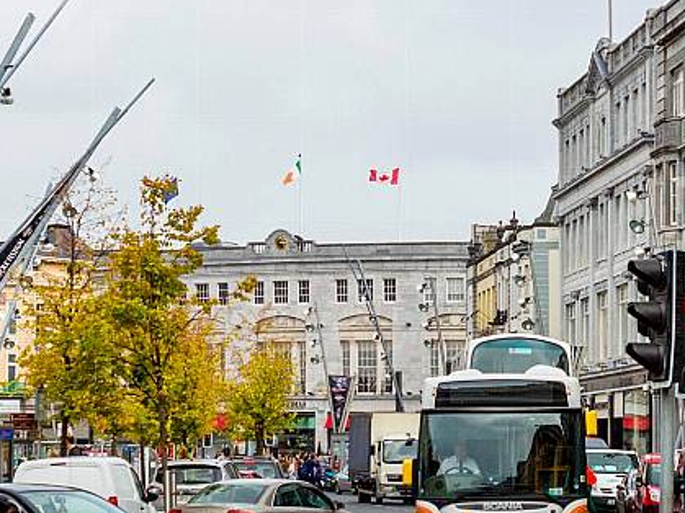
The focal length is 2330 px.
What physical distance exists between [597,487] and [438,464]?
1027 inches

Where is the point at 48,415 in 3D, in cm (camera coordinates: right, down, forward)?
(-862, 468, 6904)

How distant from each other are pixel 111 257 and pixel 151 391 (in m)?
3.45

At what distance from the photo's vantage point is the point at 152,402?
58.4 meters

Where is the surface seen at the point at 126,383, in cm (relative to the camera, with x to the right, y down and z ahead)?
(-553, 325, 6028)

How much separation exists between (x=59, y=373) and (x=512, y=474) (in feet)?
94.8

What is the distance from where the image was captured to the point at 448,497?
33304 millimetres

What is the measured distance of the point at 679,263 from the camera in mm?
18944

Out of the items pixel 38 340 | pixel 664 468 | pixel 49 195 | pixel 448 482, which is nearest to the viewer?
pixel 664 468

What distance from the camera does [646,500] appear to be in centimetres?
4804

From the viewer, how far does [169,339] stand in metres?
57.8

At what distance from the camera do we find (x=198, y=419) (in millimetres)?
69627

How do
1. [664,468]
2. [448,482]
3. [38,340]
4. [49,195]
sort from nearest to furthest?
[664,468], [448,482], [49,195], [38,340]

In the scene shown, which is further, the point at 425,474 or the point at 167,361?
the point at 167,361

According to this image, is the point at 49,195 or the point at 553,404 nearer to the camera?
the point at 553,404

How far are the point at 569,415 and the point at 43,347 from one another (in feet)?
107

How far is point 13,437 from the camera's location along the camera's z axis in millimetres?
61499

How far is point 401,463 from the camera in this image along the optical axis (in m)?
77.7

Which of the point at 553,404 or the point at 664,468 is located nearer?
the point at 664,468

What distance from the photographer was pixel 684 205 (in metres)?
79.2

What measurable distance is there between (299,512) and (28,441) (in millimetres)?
30726

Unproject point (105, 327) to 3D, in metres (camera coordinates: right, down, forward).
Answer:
(-5.77, 1.73, 57.32)

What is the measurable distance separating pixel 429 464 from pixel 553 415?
1920 mm
